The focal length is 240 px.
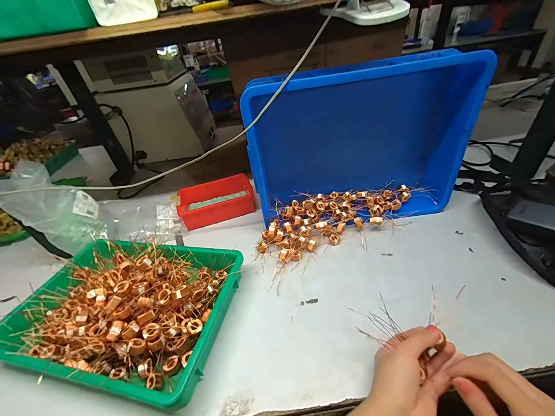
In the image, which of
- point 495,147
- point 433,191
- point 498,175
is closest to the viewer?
point 433,191

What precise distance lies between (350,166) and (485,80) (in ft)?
0.894

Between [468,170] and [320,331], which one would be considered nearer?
[320,331]

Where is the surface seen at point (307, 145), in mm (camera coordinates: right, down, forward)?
(70, -145, 555)

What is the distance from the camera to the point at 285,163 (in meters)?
0.571

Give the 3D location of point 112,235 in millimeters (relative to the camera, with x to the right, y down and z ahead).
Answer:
(-401, 68, 578)

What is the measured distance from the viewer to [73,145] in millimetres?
1191

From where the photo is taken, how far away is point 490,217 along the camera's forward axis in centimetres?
49.2

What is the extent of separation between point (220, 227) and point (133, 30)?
17.14 inches

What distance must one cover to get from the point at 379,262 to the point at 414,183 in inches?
9.21

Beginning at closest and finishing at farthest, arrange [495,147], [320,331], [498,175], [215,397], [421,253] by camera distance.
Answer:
[215,397] < [320,331] < [421,253] < [498,175] < [495,147]

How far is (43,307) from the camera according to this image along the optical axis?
0.402 m

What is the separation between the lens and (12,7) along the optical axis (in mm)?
333

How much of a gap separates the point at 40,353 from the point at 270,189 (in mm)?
499

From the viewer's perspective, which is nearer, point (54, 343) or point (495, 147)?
point (54, 343)

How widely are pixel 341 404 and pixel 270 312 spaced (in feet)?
0.530

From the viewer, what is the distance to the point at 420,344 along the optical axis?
0.913 ft

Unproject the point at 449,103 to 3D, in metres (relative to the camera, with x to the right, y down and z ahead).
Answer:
(0.331, -0.202, 0.457)

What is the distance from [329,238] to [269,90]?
0.325 meters

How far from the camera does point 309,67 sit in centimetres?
86.8

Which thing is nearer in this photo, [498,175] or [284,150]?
[284,150]

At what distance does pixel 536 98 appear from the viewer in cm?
93.3

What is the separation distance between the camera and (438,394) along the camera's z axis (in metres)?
0.273
